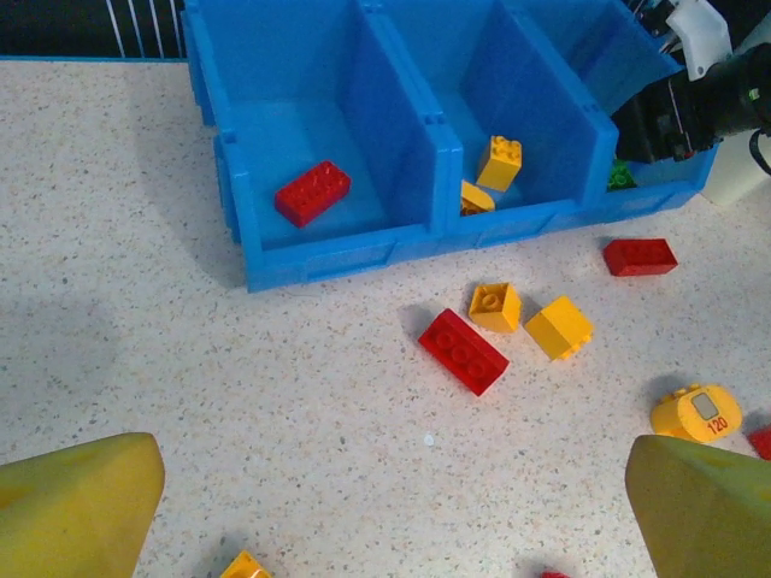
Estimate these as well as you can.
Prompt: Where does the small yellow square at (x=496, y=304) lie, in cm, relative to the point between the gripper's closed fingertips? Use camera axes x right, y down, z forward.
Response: (9.1, -2.1, 29.4)

